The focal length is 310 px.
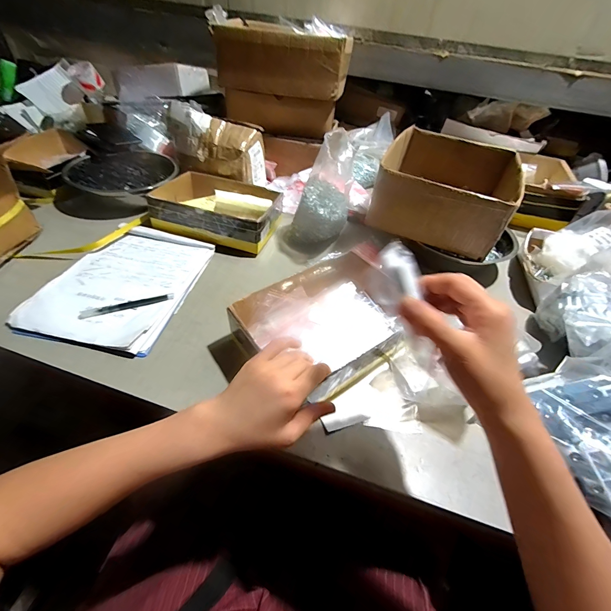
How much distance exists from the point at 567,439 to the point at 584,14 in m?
0.925

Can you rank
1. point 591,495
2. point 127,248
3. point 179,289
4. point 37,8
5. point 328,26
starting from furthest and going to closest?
point 37,8, point 328,26, point 127,248, point 179,289, point 591,495

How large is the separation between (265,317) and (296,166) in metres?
0.560

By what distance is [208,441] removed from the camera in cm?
30.6

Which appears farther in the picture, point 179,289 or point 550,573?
point 179,289

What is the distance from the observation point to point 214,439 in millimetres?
307

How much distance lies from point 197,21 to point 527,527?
131.8 centimetres

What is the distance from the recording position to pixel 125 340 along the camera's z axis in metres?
0.455

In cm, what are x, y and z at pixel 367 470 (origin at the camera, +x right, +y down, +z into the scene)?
(7.5, 20.0, 38.4)

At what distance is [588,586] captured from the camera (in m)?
0.234

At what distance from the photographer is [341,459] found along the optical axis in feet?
1.280

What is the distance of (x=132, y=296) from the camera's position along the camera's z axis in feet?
1.736

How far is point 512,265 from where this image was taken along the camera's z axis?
0.704m

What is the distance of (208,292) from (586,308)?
62.5 centimetres

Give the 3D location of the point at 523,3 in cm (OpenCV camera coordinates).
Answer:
(50.4, -69.8, 72.9)

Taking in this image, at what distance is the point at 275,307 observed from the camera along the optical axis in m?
0.513

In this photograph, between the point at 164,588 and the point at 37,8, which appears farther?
the point at 37,8

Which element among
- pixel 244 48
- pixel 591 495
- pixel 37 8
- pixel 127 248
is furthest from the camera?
pixel 37 8

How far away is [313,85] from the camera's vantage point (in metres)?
0.742

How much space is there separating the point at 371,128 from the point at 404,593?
1.056m

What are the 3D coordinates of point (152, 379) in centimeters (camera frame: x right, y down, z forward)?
(-21.4, 10.3, 43.5)

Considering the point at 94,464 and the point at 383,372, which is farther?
the point at 383,372

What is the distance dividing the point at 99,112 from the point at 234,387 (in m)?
1.032
